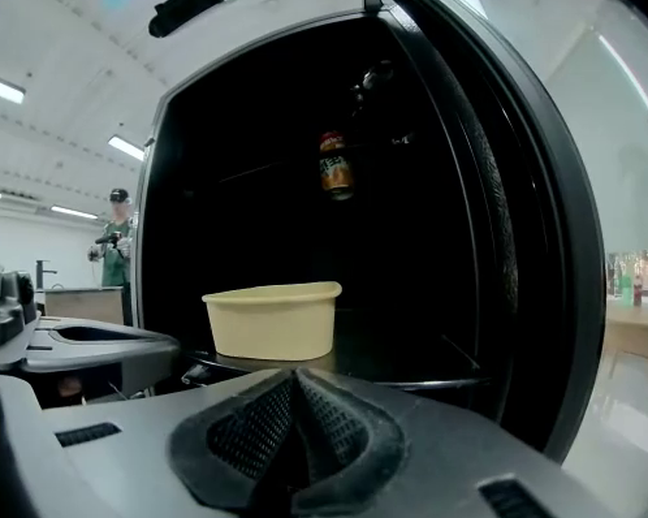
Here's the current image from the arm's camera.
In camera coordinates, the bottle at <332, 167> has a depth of 33.1 cm.
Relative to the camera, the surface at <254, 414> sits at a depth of 6.2 cm.
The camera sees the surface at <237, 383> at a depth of 7.3 cm.
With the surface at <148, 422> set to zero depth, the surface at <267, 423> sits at 3.4 cm.
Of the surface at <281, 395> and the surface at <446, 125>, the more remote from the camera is the surface at <446, 125>.
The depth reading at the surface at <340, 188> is 33.4 cm.
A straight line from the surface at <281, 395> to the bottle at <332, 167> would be 33.8 cm long.
